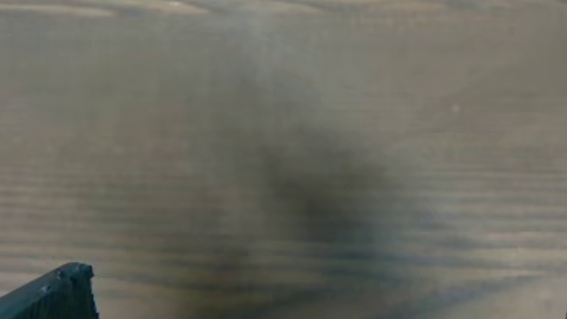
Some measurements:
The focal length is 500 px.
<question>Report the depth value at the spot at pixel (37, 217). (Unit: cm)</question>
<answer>26 cm</answer>
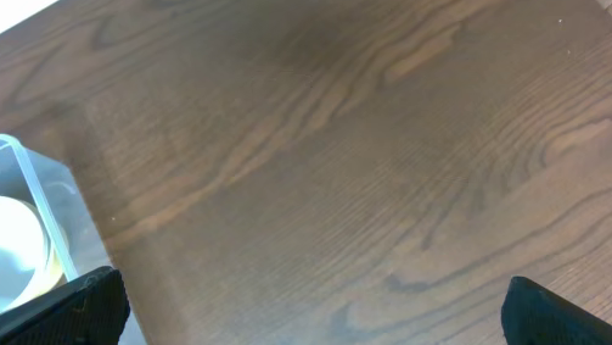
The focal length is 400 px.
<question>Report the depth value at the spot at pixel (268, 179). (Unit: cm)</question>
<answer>46 cm</answer>
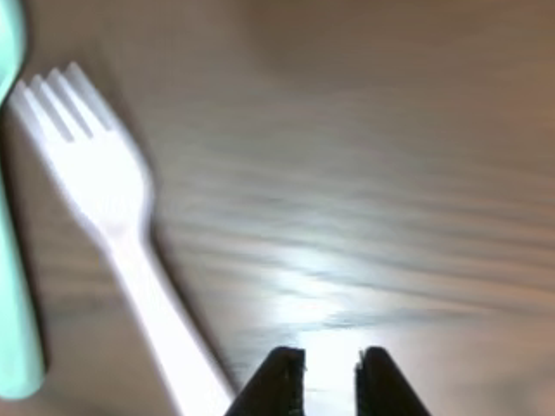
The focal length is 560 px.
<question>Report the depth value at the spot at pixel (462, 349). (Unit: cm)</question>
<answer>21 cm</answer>
